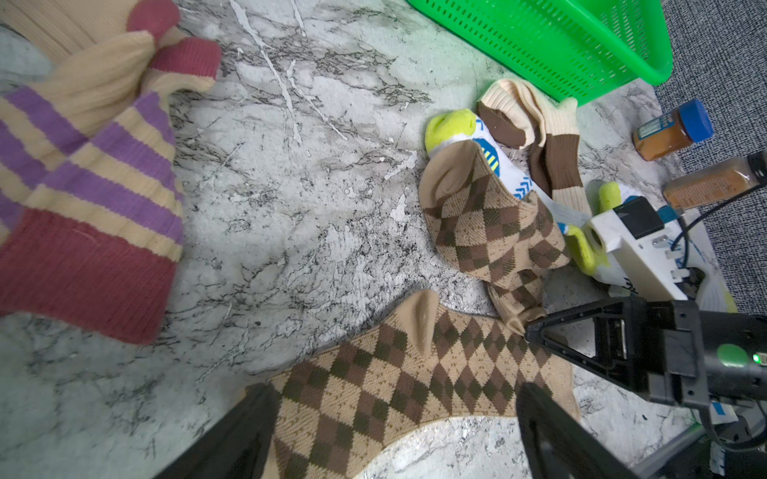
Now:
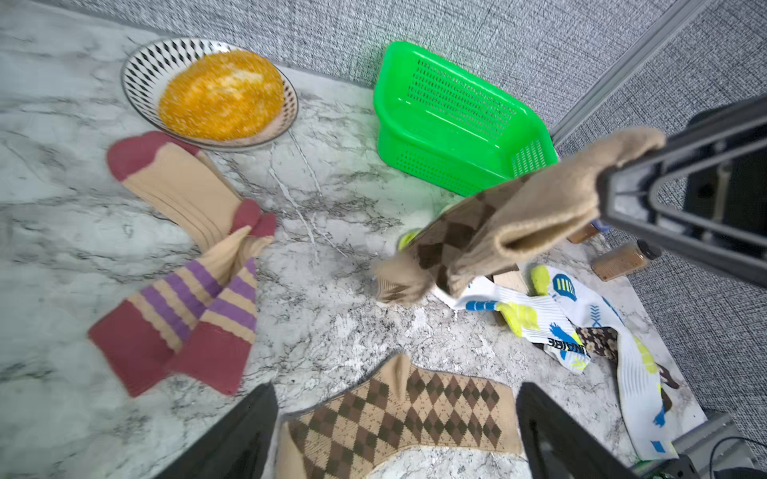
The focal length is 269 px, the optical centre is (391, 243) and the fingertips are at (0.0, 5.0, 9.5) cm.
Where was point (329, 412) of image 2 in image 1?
[317, 371]
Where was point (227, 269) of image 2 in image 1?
[107, 115]
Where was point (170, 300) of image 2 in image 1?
out of view
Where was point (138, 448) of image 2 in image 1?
out of view
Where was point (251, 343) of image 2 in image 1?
[175, 261]
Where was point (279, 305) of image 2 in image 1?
[232, 203]
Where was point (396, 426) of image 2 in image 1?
[418, 391]
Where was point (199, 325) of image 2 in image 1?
[30, 214]
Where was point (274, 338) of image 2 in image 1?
[224, 256]
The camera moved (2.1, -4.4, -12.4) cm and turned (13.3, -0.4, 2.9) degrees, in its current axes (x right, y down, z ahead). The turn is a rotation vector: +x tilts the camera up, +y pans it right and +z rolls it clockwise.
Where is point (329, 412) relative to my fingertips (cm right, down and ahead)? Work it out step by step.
Match in image 1: (317, 371)
Lens distortion: small, but non-square pixels can throw off triangulation
Depth ≈ 28.2 cm
Right of the camera ≈ -6.6 cm
Down from the camera ≈ 16.6 cm
From the fingertips = (right, down, depth) − fingertips = (-6.6, 16.6, 28.2) − (0.0, 5.0, 9.5) = (-6.6, 11.6, 18.7) cm
Between the fingers? no
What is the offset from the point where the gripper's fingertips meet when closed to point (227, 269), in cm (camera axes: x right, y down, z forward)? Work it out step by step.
Match in image 1: (107, 115)
Lens distortion: small
Corrected for the turn = (107, 115) rotated by (-13.3, 0.4, -2.9) degrees = (127, 199)
Parallax in x = 127 − 227 = -100 px
Pixels from centre = 127 − 391 = -264 px
Depth = (focal length × move right − pixels from centre × move ahead) ÷ parallax = (269 × 2.1 − (-264) × (-12.4)) ÷ (-100) = (564.9 − 3273.6) ÷ (-100) = -2708.7 ÷ (-100) = 27.1 cm
Right of the camera ≈ -16.7 cm
Down from the camera ≈ 2.4 cm
From the fingertips = (right, down, depth) − fingertips = (-16.7, 2.4, 27.1) − (0.0, 5.0, 9.5) = (-16.7, -2.6, 17.6) cm
Between the fingers? no
